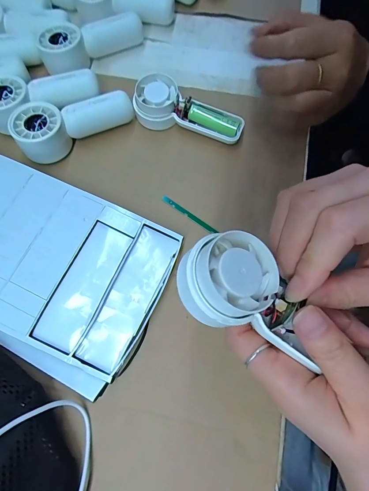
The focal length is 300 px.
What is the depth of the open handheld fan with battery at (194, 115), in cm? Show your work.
Opposite edges: (132, 101), (244, 123)
Real size ≈ 11.4 cm
Size in pixels = √((244 − 132)² + (123 − 101)²) = 114 px
Depth = focal length × real size / size in pixels = 300 × 11.4 / 114 = 30.0 cm
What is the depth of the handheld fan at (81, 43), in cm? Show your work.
Opposite edges: (39, 53), (143, 32)
Real size ≈ 11.6 cm
Size in pixels = √((143 − 39)² + (53 − 32)²) = 106 px
Depth = focal length × real size / size in pixels = 300 × 11.6 / 106 = 32.8 cm
